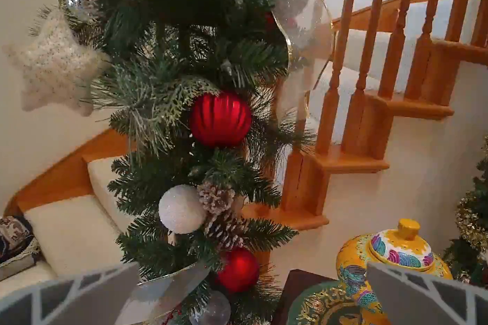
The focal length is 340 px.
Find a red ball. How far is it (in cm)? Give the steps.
Location: (220, 118)
Edges: (190, 119), (251, 119)
Span in pixels = 251 - 190 = 61 px
Physical span ≈ 7.4 cm
Distance from the camera = focal length * physical span / span in pixels = 340 * 7.4 / 61 = 41.2 cm
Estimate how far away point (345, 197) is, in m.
1.081
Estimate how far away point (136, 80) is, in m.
0.359
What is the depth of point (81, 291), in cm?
7.9
